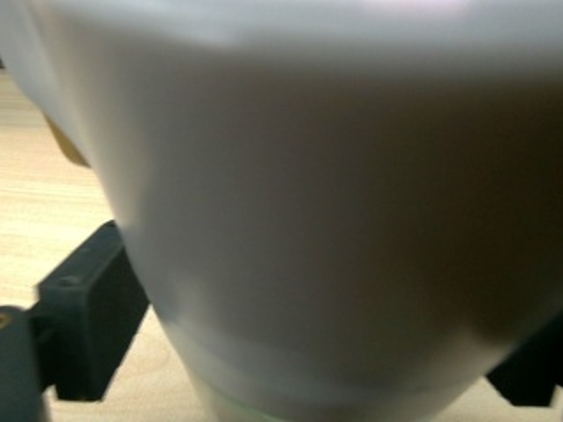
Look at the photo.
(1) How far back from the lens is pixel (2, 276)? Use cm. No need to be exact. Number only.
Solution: 19
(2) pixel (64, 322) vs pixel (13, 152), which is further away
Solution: pixel (13, 152)
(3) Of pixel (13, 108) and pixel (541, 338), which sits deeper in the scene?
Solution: pixel (13, 108)
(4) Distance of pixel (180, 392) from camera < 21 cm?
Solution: Yes
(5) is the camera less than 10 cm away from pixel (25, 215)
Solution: No
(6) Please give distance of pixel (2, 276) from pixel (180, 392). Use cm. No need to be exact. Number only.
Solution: 12
